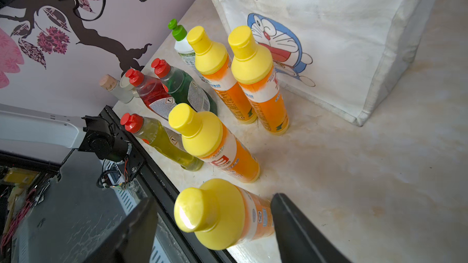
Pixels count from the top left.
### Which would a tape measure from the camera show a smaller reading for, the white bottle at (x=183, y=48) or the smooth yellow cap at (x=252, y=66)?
the smooth yellow cap

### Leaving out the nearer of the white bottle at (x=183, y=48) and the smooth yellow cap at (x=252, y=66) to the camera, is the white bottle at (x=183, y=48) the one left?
yes

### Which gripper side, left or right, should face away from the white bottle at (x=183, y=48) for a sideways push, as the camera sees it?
right

